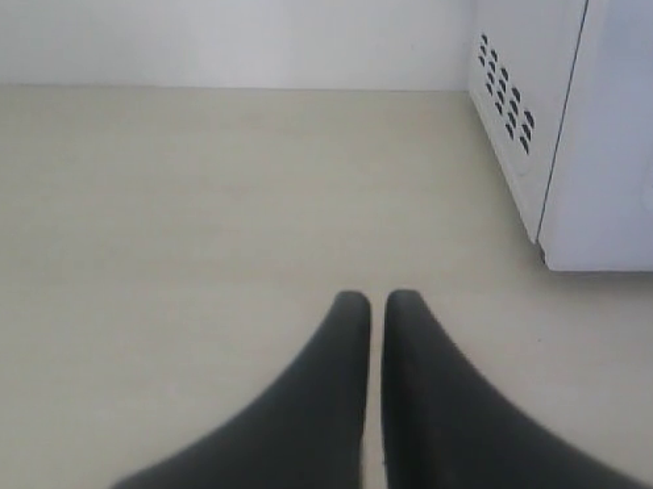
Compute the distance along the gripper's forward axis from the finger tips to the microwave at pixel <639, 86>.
Approx. 0.232 metres.
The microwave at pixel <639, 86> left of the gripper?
No.
